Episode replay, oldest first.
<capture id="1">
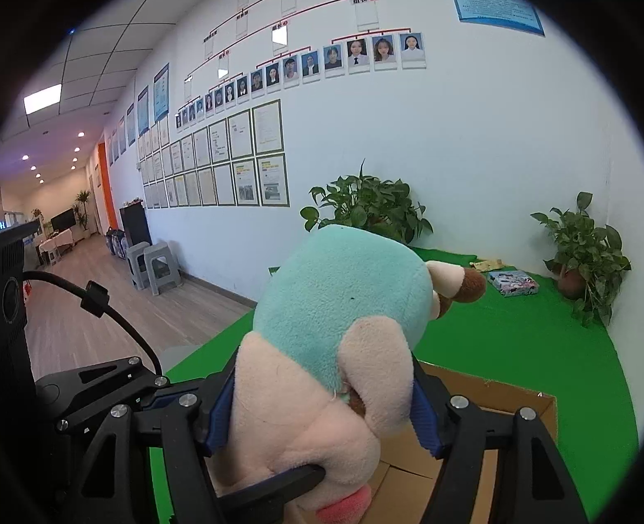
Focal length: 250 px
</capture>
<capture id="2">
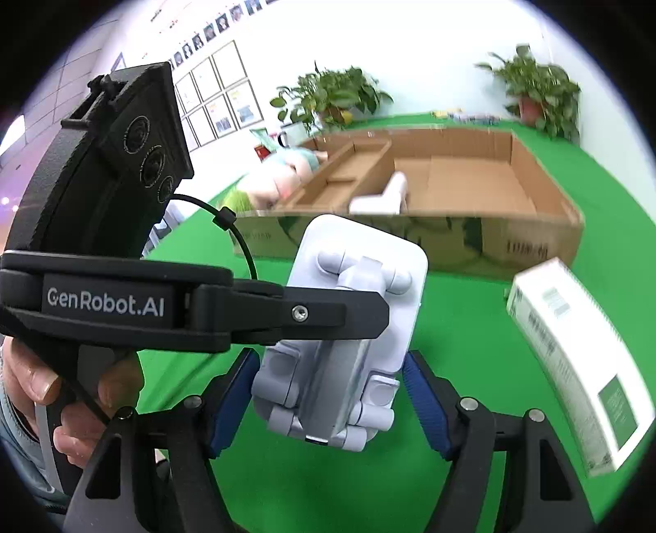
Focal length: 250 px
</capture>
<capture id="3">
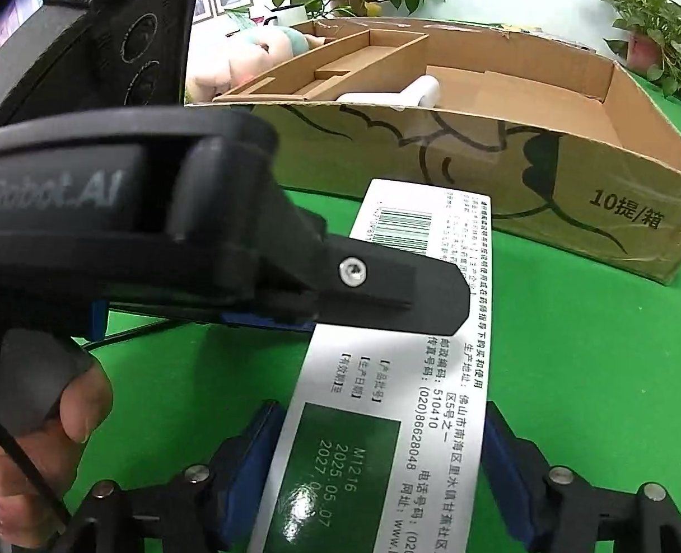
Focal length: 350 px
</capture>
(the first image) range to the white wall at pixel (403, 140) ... 0.96m
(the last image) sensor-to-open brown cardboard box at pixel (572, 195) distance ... 0.14m
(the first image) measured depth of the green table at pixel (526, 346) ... 0.45m
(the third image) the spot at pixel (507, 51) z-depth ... 0.35m
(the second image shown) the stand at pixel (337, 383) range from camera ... 0.10m
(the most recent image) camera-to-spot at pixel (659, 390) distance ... 0.11m
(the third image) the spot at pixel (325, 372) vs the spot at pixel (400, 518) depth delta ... 0.03m
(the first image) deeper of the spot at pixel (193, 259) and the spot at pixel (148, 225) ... The spot at pixel (148, 225)
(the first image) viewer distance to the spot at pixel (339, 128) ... 1.09m
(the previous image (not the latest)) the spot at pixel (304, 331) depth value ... 0.08m
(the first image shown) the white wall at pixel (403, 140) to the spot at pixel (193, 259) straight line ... 2.19m
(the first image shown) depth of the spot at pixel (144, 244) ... 2.45m
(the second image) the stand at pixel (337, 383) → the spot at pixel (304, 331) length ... 0.03m
